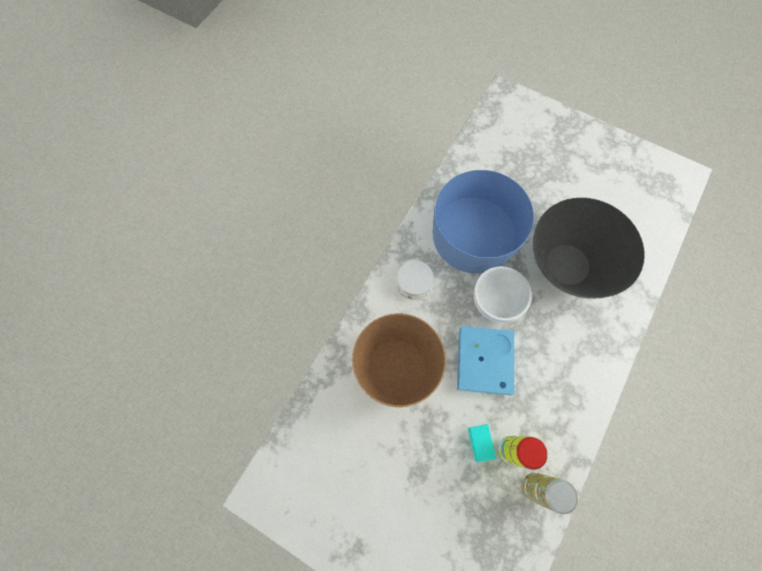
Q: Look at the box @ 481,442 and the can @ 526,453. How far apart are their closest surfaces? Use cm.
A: 1.1 centimeters
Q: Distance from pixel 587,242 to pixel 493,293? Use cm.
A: 24.4 centimeters
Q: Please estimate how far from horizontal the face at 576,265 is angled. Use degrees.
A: 0°
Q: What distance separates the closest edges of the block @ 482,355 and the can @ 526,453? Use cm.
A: 7.9 centimeters
